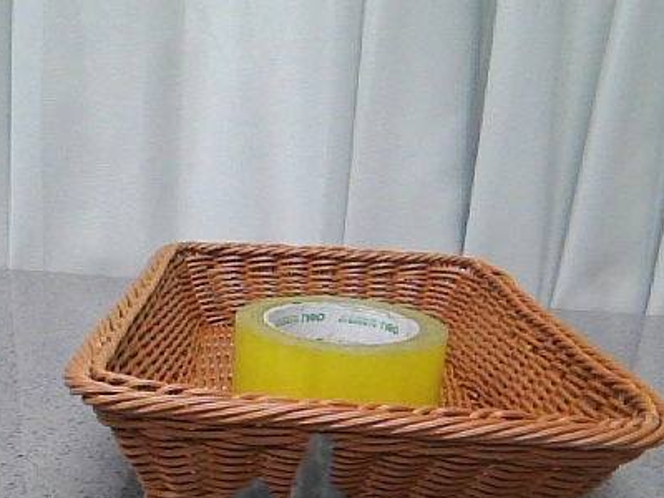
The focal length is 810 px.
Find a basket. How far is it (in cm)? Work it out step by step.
Pixel: (395, 457)
Opposite edges: (65, 380), (661, 397)
Size in the image = sqrt((661 - 65)^2 + (397 - 380)^2) = 596 px
Physical size: about 24.1 cm
Distance from the camera = focal length * physical size / size in the image = 810 * 24.1 / 596 = 32.8 cm
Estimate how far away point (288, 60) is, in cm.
72.6
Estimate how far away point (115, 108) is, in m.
0.737
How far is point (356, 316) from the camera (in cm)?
46.0
